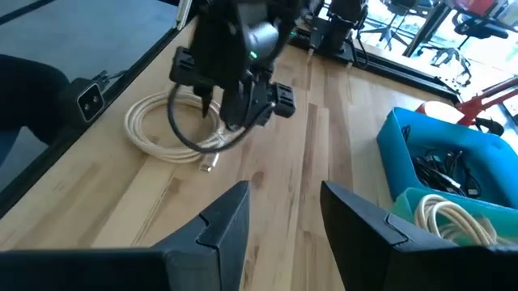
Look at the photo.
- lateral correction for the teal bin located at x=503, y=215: Right.
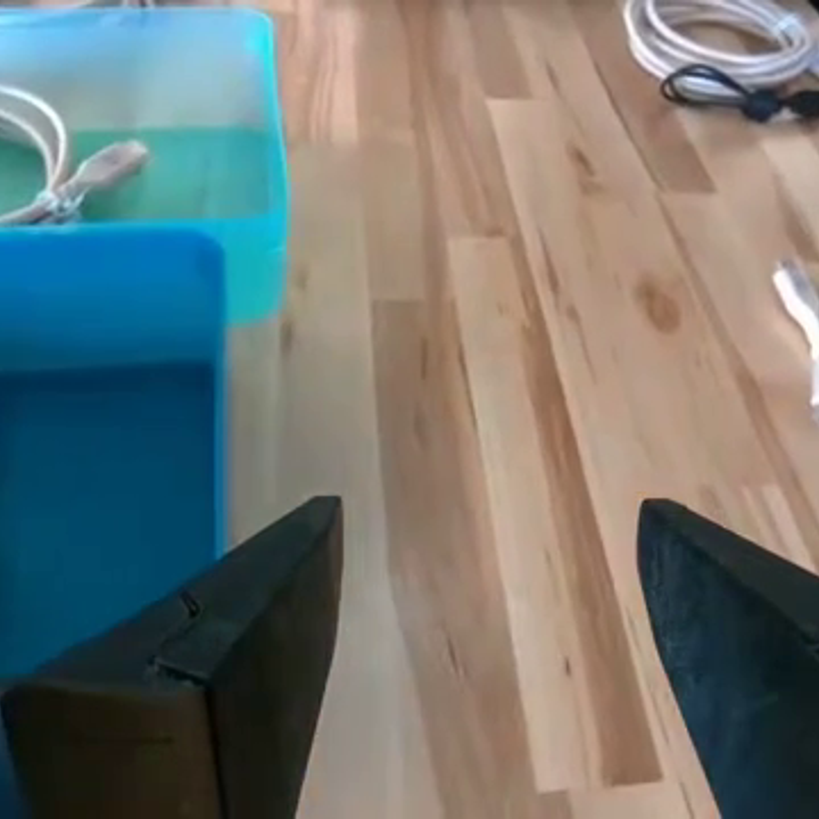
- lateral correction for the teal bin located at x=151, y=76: Left.
